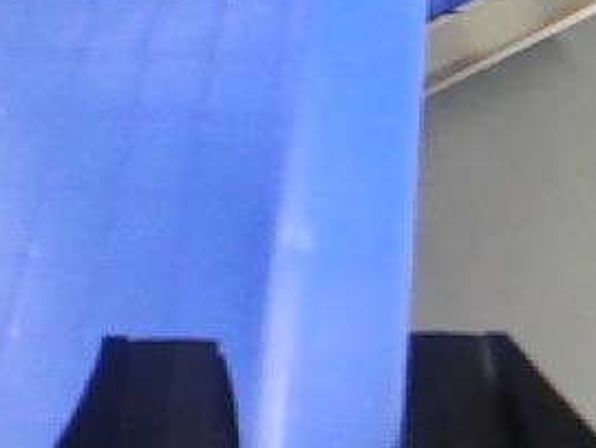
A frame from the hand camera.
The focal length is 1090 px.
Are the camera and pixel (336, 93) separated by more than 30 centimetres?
no
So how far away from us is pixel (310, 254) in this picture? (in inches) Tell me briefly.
The estimated depth of pixel (310, 254) from the camera is 4.5 inches.
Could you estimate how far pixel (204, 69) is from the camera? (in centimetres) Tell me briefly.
The camera is separated from pixel (204, 69) by 31.4 centimetres.
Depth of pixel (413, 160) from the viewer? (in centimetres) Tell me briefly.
The depth of pixel (413, 160) is 12.5 centimetres.
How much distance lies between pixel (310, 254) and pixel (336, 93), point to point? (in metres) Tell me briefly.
From pixel (310, 254) to pixel (336, 93) it is 0.022 metres.
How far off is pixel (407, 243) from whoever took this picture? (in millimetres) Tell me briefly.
From the viewpoint of this photo, pixel (407, 243) is 116 millimetres away.
